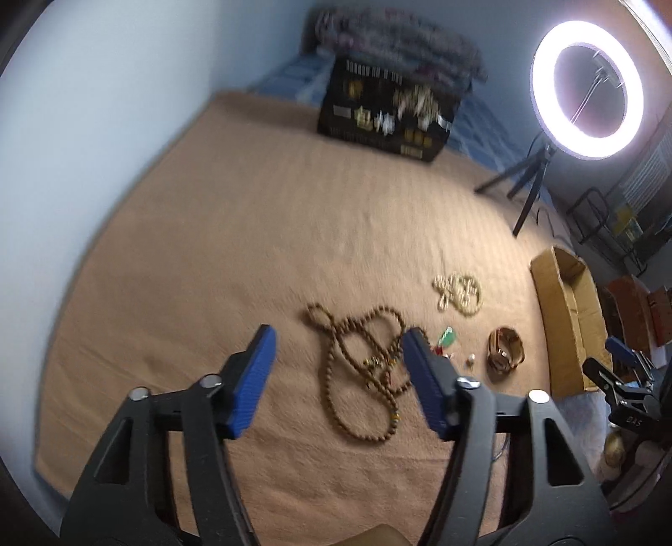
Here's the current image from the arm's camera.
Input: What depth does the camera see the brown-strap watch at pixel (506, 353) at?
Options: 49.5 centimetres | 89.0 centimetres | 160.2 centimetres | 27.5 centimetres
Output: 27.5 centimetres
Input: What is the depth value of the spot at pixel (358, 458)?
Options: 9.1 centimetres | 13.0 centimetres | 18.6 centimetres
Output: 18.6 centimetres
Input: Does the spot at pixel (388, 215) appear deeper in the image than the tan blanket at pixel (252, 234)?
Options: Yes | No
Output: Yes
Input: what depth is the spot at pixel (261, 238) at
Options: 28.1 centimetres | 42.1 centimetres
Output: 28.1 centimetres
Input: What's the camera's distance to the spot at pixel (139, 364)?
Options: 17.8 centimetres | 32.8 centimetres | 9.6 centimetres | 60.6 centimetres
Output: 17.8 centimetres
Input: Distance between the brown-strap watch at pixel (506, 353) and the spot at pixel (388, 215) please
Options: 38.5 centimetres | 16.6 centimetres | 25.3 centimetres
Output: 25.3 centimetres
